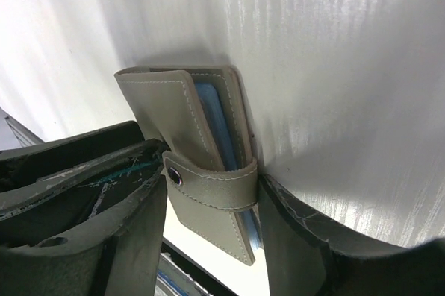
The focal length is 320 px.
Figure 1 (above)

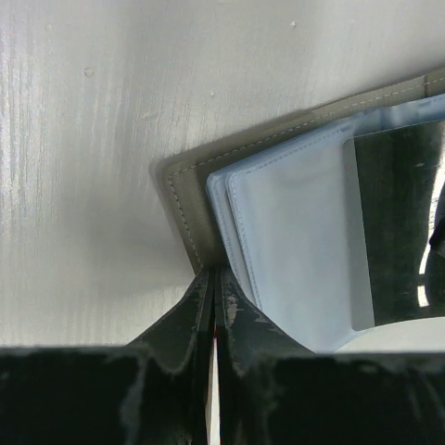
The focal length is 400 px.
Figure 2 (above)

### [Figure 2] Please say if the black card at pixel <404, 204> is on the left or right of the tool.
right

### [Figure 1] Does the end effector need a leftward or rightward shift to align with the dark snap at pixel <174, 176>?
left

